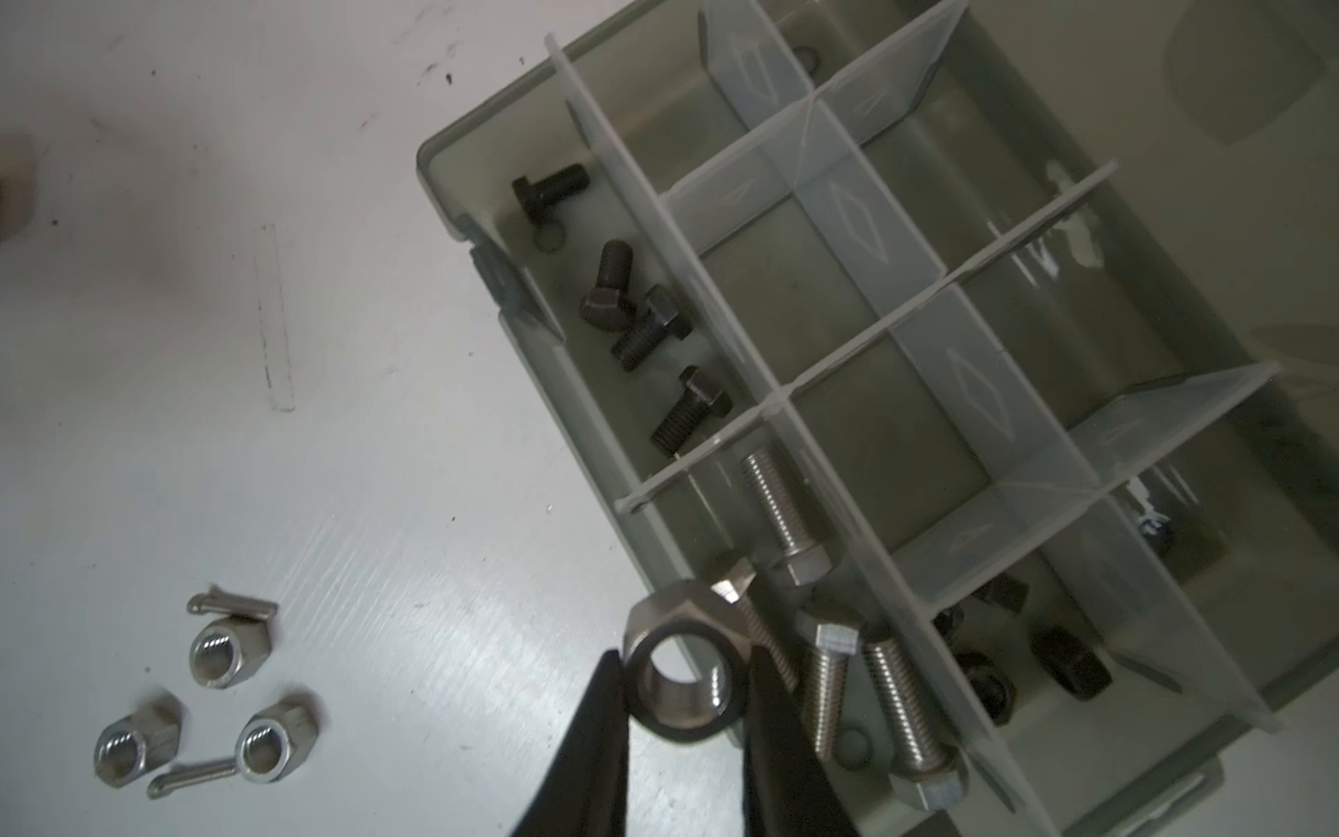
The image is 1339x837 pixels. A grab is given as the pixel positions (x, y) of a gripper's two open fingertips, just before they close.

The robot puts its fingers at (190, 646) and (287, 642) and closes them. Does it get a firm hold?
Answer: Yes

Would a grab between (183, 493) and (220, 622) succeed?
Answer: No

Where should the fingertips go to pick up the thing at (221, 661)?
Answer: [[215, 565], [251, 702]]

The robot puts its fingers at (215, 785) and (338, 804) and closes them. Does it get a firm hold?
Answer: No

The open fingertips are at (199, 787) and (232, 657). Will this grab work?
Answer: No

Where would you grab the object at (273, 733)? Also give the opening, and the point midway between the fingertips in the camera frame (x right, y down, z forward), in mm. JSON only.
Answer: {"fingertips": [[284, 642], [289, 836]], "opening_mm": 71, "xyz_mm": [-169, 130, 197]}

